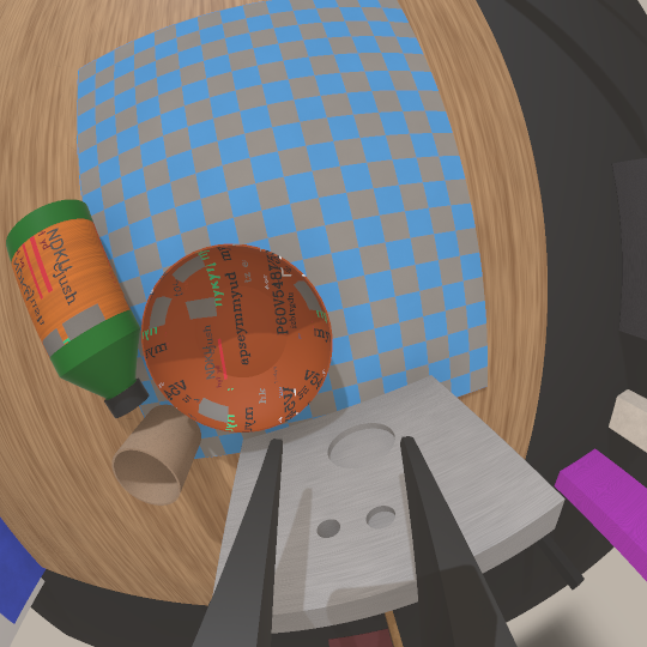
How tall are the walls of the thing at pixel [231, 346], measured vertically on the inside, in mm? 30
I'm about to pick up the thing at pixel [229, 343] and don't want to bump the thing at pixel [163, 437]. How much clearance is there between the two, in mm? 20
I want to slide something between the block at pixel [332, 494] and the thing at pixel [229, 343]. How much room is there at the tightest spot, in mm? 22
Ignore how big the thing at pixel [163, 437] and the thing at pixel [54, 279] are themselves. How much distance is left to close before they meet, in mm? 16
